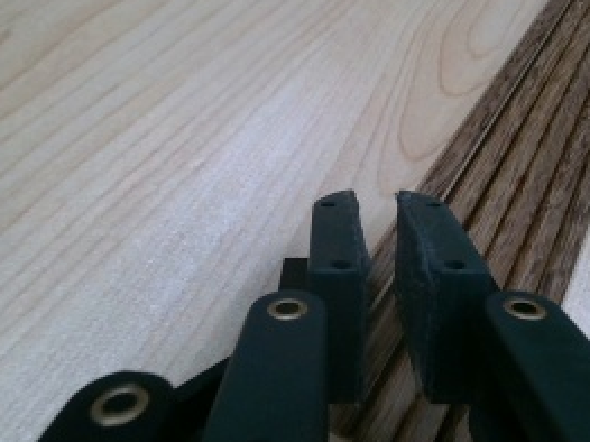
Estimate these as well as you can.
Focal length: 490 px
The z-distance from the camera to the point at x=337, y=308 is 0.08 m.
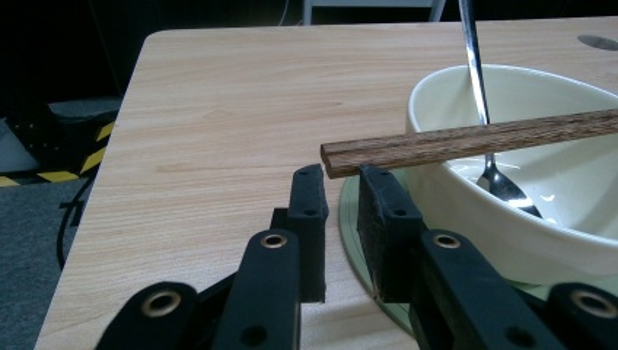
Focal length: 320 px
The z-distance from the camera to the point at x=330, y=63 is 0.32 m.
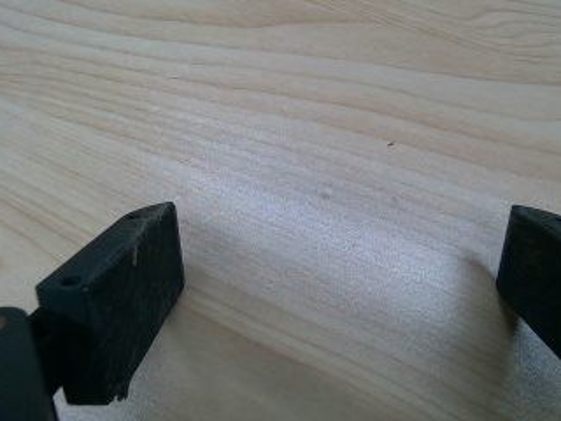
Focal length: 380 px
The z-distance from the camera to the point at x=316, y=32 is 0.14 m.
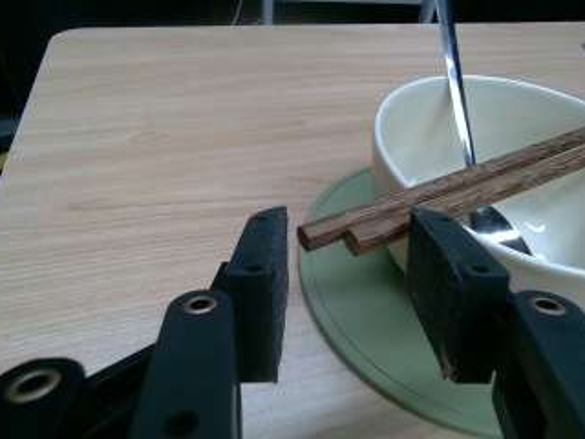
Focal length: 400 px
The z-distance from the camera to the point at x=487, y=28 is 0.44 m.
